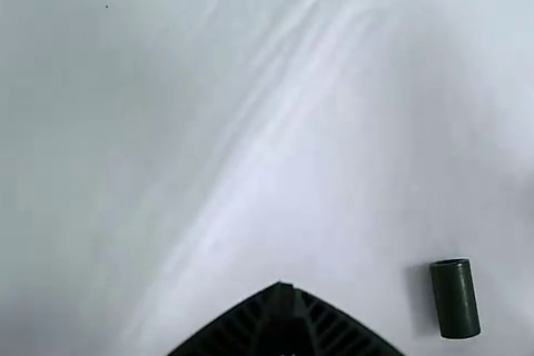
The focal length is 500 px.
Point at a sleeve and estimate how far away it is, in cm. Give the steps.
Position in the image: (453, 298)
Endpoints: (447, 259), (461, 338)
Span in pixels = √((461 − 447)² + (338 − 259)²) = 80 px
True span ≈ 3.6 cm
Depth = focal length × true span ÷ span in pixels = 500 × 3.6 ÷ 80 = 22.5 cm
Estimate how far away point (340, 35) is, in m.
0.237
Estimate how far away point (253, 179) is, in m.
0.232
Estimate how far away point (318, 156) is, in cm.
23.5
